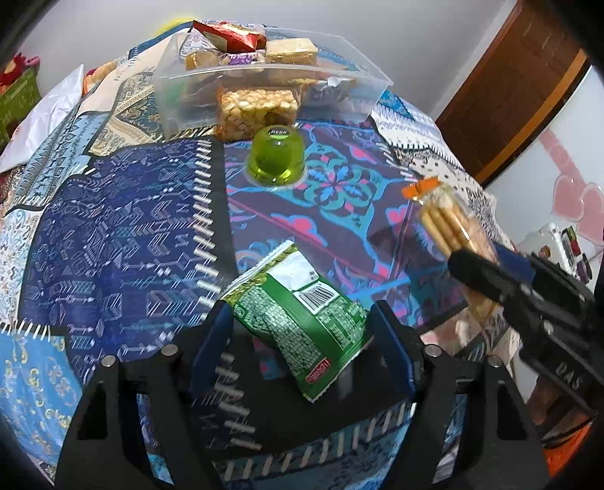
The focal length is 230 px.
- the point at (297, 258) depth from viewpoint: 0.135 m
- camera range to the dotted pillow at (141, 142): No dotted pillow in this image
- pixel of the green jelly cup: (275, 156)
- viewer distance to the bedspread at (125, 234): 0.126 m
- green packet pixel: (298, 313)
